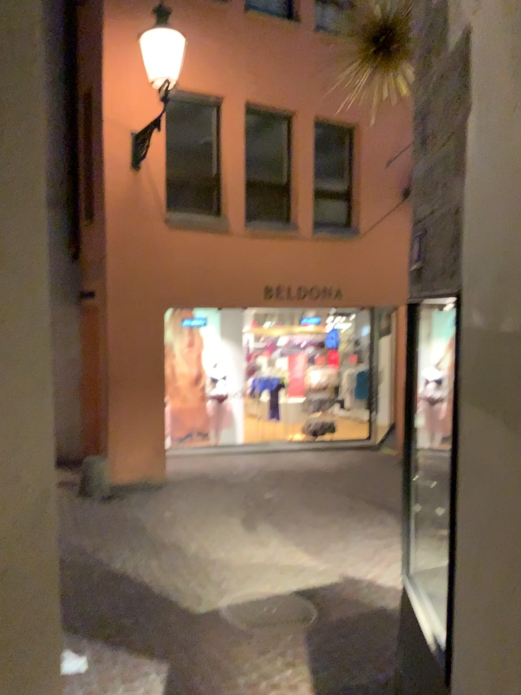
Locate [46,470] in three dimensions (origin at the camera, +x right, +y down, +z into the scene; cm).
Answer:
(-62, 38, 169)

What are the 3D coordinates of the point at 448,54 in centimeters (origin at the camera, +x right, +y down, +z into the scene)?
(70, -106, 215)

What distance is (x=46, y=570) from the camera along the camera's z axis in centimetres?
171

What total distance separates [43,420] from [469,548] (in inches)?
53.3

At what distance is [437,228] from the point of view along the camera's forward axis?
2.45 meters

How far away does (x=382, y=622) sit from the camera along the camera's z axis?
4031 millimetres

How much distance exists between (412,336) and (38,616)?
6.67 ft

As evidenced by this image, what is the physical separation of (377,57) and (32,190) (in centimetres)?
309

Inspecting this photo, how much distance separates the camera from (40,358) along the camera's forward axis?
64.3 inches

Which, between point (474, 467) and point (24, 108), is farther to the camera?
point (474, 467)

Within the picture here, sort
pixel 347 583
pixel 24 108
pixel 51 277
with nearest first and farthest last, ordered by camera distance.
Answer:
pixel 24 108
pixel 51 277
pixel 347 583

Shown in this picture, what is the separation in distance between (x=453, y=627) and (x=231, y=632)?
2280 millimetres

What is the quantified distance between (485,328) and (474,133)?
23.4 inches

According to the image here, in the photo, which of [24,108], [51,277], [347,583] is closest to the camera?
[24,108]

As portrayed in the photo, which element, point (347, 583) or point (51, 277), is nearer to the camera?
point (51, 277)

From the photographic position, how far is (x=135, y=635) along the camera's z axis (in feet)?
12.1

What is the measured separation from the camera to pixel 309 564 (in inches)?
194

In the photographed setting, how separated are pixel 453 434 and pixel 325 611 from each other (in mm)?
2755

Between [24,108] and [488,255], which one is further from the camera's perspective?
[488,255]

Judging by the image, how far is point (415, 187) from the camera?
103 inches

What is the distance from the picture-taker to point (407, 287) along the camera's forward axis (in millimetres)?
2715

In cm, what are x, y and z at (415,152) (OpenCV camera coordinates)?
(69, -83, 257)

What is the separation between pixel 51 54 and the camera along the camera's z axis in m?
1.72
